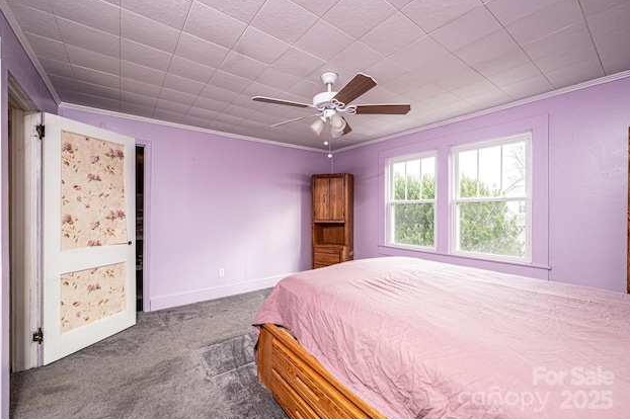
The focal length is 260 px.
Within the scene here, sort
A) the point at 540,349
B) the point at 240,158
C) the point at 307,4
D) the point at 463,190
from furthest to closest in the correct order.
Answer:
1. the point at 240,158
2. the point at 463,190
3. the point at 307,4
4. the point at 540,349

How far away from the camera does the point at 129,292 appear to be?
3037mm

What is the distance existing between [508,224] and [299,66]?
9.74 ft

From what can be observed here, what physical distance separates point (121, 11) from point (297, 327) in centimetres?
230

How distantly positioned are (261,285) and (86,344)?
7.76 feet

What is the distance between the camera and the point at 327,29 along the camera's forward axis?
181cm

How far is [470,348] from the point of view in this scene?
3.39 ft

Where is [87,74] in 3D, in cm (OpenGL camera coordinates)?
(-209, 124, -242)

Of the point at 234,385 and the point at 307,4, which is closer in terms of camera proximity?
the point at 307,4

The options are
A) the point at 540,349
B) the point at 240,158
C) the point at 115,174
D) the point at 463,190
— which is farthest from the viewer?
the point at 240,158

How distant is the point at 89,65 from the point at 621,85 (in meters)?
4.69

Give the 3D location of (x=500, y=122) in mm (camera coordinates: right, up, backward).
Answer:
(2208, 1028, -3159)

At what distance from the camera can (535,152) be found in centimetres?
290

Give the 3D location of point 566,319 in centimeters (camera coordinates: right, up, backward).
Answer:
(125, -55, -132)

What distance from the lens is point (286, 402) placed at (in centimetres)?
172

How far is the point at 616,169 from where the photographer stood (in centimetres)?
242

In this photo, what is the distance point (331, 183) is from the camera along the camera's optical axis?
475cm

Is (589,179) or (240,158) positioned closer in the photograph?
(589,179)

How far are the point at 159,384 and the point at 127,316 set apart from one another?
1.34 metres

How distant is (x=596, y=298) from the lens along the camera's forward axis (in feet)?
5.37

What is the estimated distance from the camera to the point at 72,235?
8.39ft

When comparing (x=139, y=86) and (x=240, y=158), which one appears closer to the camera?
(x=139, y=86)

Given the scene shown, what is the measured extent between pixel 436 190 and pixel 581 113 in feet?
5.36
